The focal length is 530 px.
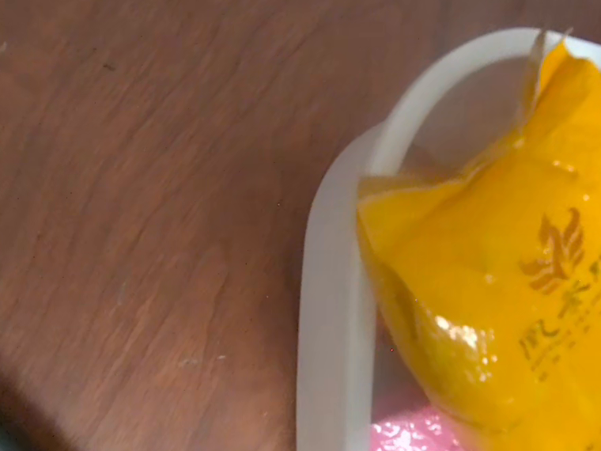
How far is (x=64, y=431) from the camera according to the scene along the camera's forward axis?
15.1cm

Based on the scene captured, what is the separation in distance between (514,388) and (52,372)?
0.12 meters

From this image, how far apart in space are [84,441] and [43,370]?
0.071ft

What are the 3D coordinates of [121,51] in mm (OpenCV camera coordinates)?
(-47, -43, 156)

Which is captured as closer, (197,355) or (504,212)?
(504,212)

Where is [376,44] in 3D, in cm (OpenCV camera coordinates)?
(2.7, -5.6, 18.3)

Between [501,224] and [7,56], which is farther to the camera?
[7,56]

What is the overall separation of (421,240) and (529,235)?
0.84 inches

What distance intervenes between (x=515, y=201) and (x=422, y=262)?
22 mm

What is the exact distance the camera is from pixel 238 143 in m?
0.17

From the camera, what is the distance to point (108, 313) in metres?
0.15

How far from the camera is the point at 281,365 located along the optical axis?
0.560ft

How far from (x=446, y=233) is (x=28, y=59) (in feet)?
0.38

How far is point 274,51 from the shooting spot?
0.17 m

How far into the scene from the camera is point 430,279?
92 mm

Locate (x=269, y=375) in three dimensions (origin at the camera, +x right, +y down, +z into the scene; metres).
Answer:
(-0.009, 0.045, 0.169)

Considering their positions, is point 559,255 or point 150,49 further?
point 150,49

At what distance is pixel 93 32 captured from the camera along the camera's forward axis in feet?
0.51

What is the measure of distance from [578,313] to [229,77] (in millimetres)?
115

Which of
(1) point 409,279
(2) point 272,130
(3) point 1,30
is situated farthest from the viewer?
(2) point 272,130

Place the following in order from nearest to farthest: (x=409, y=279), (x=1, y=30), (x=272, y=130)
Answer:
(x=409, y=279) → (x=1, y=30) → (x=272, y=130)

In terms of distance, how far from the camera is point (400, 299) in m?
0.09

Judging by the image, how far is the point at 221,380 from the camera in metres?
0.17
